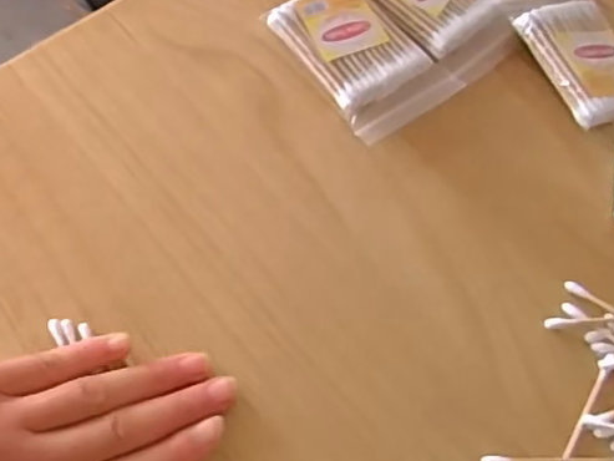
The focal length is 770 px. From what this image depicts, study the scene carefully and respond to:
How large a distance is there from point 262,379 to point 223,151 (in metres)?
0.12

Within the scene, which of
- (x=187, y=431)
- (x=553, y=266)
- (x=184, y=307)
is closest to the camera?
(x=187, y=431)

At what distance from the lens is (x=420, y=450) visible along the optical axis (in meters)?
0.34

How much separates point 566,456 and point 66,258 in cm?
23.3

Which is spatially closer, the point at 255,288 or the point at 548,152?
the point at 255,288

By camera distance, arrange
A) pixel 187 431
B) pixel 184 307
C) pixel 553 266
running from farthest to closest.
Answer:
pixel 553 266, pixel 184 307, pixel 187 431

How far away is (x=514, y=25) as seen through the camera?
428 millimetres

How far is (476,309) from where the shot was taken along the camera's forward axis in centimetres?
36.8

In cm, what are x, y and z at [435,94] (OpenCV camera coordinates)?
(6.7, -7.2, 40.8)

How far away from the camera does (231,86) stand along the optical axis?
1.327 feet

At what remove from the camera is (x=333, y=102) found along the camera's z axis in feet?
1.31

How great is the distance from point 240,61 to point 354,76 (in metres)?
0.06

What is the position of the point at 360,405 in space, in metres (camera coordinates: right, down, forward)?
(0.022, 0.074, 0.344)

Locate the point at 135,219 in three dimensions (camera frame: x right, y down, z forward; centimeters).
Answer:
(-8.3, -0.5, 36.5)

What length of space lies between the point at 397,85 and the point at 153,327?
0.18m

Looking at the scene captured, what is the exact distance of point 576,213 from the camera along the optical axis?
401 mm

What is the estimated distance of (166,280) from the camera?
354mm

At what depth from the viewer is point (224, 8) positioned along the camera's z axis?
1.387 feet

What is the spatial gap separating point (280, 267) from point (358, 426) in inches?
3.04

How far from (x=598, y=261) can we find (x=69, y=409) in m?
0.26

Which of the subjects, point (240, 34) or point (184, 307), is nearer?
point (184, 307)

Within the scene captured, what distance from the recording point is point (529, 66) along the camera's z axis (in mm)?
431
